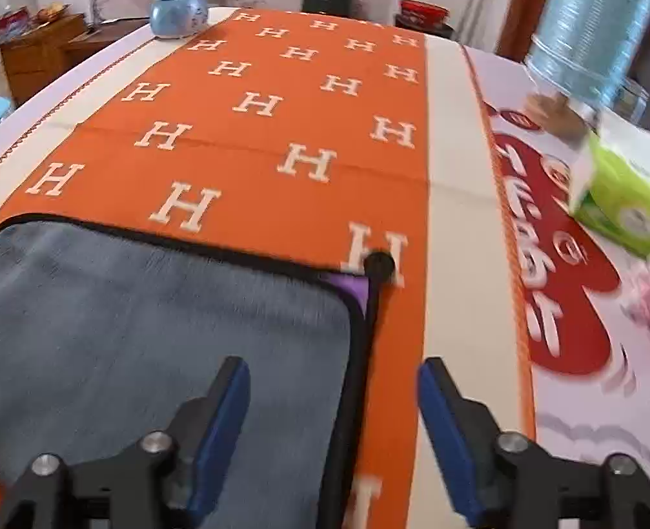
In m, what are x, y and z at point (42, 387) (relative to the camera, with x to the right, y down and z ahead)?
(-0.160, 0.070, 0.174)

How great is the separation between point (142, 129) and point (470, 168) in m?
0.34

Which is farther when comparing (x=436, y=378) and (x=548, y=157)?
(x=548, y=157)

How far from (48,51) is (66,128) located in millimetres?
2066

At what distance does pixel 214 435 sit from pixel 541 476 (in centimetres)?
7.2

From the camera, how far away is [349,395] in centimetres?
19.8

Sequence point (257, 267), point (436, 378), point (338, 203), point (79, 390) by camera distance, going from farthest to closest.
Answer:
point (338, 203) → point (257, 267) → point (79, 390) → point (436, 378)

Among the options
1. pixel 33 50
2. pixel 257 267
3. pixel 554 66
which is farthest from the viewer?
pixel 33 50

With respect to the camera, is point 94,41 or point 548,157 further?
point 94,41

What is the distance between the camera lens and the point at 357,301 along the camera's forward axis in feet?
0.78

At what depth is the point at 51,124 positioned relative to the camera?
36.5 centimetres

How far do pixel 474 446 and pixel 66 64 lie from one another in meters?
2.60

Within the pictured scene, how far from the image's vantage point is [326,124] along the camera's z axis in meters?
0.39

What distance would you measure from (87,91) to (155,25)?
213mm

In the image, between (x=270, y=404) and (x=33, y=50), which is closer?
(x=270, y=404)

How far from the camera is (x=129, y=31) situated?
1698 millimetres

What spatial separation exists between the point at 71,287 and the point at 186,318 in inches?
3.46

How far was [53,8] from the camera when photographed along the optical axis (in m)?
1.58

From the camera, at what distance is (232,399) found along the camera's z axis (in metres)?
0.10

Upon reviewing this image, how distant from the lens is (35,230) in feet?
0.81

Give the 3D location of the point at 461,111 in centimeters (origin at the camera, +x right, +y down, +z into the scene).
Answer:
(17.2, -19.3, 45.0)

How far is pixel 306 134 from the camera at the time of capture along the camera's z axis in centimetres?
37.2

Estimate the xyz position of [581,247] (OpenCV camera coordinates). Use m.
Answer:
(0.239, -0.016, 0.313)
